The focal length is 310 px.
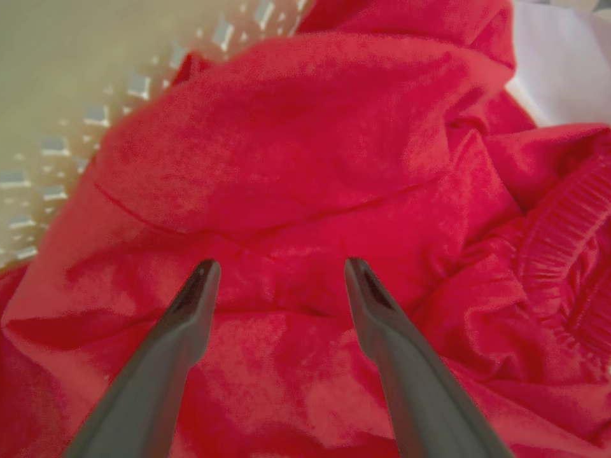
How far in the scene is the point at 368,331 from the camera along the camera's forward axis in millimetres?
82

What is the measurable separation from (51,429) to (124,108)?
120mm

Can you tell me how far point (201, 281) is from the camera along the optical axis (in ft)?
0.302

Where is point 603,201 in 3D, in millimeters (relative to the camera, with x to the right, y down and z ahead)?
(115, -10, 126)

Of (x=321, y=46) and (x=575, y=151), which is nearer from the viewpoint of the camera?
(x=321, y=46)

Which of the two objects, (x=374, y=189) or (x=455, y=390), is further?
(x=374, y=189)

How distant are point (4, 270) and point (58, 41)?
0.315 feet

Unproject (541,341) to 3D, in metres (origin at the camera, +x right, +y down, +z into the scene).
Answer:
(0.089, 0.043, 0.121)

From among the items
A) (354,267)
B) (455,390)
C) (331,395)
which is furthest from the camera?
(331,395)

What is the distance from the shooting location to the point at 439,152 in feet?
0.404

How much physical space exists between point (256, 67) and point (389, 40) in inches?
1.69

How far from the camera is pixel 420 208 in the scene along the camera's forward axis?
0.139 metres

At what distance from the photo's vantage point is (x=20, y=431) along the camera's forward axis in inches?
3.84

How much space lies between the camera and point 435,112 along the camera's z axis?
0.116 m

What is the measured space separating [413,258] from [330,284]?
0.039 meters

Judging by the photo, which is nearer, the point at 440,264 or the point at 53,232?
the point at 53,232

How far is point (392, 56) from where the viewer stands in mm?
105

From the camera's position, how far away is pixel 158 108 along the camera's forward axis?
0.317 feet

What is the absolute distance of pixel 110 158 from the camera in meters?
0.097

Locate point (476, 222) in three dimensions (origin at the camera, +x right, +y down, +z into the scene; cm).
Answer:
(7.6, -0.2, 14.6)

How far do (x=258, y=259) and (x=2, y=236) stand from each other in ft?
0.299

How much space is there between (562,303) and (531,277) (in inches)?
0.89

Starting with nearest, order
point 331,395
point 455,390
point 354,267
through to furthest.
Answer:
point 455,390
point 354,267
point 331,395
